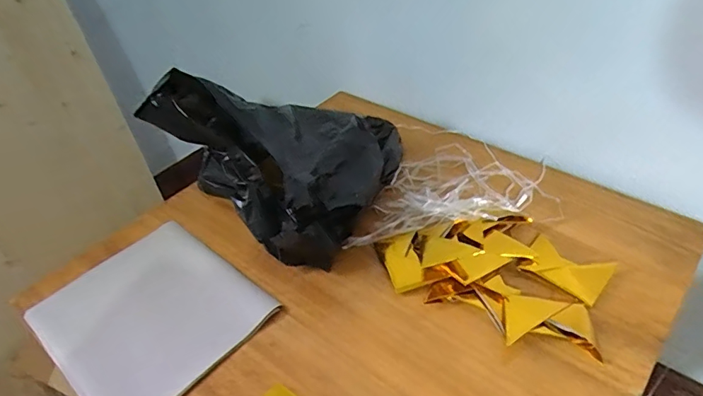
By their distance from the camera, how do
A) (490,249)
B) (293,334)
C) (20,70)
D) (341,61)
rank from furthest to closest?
(341,61) > (20,70) > (490,249) > (293,334)

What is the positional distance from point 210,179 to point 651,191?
27.29 inches

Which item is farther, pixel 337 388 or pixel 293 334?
pixel 293 334

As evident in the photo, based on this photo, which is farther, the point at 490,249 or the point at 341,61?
the point at 341,61

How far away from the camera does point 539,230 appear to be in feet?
2.150

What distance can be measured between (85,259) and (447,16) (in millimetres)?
751

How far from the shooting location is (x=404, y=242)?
2.134 feet

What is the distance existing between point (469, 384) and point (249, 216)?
1.094 ft

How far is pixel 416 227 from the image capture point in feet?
2.153

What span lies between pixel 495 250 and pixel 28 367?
1045 mm

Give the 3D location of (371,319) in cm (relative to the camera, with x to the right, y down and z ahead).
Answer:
(2.4, 14.3, 56.7)

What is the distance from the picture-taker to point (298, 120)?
2.650 ft

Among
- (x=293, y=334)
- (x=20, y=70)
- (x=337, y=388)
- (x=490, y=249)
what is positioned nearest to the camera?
(x=337, y=388)

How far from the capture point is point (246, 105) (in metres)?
0.758

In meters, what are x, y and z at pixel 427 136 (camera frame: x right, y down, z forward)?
(0.133, -0.107, 0.842)

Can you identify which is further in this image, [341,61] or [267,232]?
[341,61]

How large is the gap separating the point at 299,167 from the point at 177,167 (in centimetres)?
86.5

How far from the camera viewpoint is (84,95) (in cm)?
99.5

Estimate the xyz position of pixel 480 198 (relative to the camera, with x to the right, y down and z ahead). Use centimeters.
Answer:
(17.8, 0.0, 66.6)

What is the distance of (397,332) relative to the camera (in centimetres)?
55.2

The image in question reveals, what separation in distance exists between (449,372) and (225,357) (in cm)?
24.9

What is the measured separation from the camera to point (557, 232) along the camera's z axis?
650mm

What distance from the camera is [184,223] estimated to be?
0.711 meters
